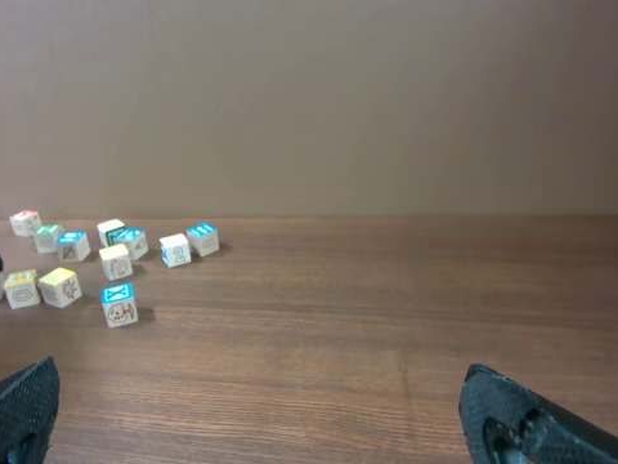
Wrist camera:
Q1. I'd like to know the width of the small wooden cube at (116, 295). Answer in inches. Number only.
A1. 1.2

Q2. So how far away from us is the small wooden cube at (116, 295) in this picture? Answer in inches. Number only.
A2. 16.4

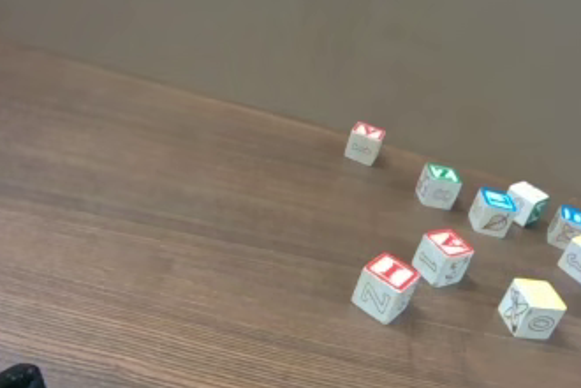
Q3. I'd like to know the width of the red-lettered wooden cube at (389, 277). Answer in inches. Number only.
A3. 1.5

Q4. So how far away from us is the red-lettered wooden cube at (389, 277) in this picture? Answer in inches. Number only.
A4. 14.7

